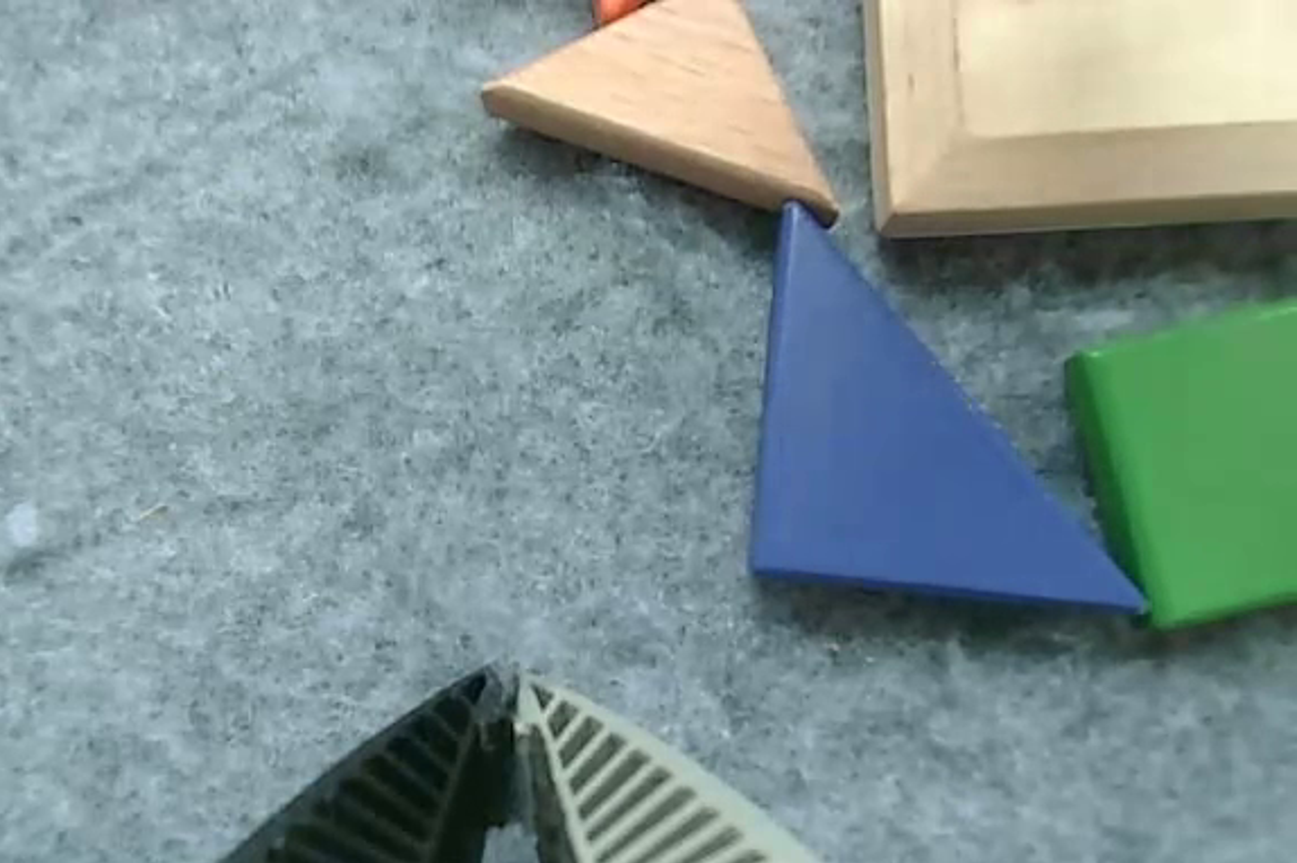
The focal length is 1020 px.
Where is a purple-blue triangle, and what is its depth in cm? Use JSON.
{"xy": [893, 486], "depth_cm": 12.2}
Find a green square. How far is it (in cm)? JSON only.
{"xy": [1185, 412], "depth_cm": 12.1}
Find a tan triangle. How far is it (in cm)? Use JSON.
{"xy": [672, 89], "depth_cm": 12.7}
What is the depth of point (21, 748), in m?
0.136
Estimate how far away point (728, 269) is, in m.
0.135
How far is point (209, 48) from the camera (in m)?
0.141
